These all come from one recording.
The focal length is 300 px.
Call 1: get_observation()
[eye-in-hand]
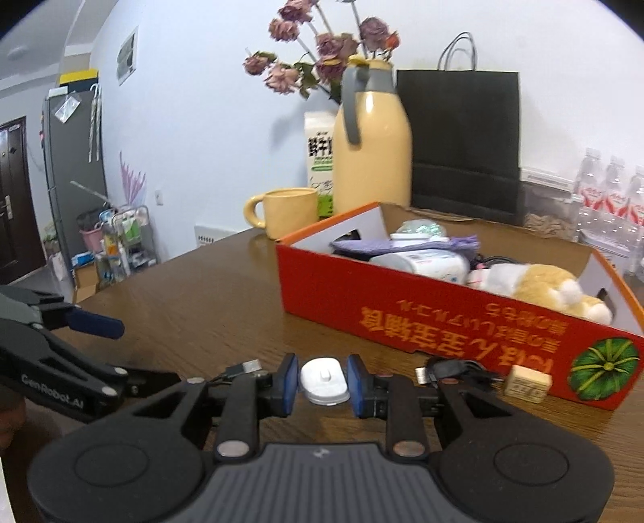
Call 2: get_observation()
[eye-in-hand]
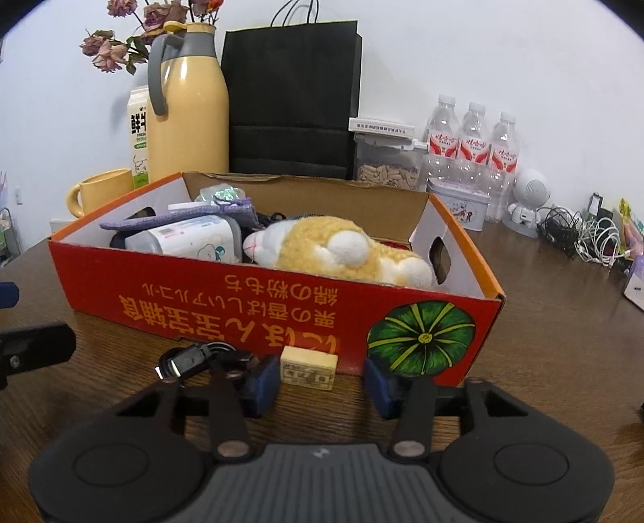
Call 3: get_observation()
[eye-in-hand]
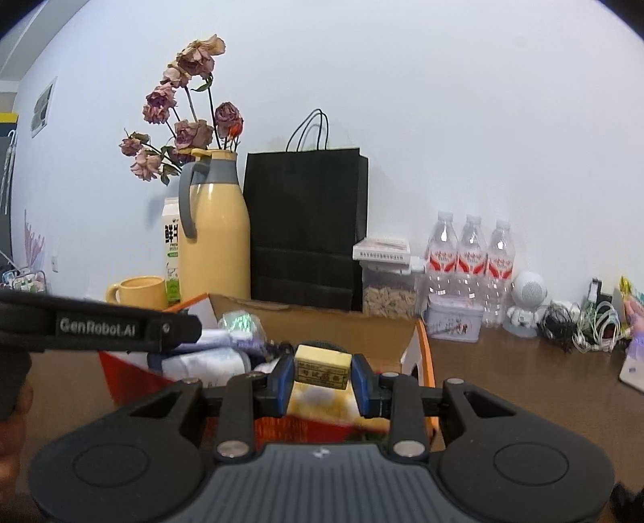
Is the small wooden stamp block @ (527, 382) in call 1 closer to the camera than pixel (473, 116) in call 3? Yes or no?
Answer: yes
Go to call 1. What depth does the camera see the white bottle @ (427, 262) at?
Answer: 22.6 cm
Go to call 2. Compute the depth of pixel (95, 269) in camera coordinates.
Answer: 16.3 cm
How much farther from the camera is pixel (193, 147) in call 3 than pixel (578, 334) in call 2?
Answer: 27.8 cm
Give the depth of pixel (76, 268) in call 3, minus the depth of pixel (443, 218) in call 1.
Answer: 67.0 cm
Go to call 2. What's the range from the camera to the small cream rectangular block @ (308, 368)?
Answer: 15.9 cm
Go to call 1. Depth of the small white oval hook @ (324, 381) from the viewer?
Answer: 12.0 cm
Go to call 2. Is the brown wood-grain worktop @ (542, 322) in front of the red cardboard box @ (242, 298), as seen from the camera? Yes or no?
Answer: no
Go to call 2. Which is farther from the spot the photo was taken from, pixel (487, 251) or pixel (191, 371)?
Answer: pixel (487, 251)
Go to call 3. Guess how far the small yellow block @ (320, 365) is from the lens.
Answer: 14.3 cm
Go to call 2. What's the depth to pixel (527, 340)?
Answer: 21.7 cm
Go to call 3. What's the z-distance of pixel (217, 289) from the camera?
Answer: 49.5 cm
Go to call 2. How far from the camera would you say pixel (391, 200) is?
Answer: 33.2 cm
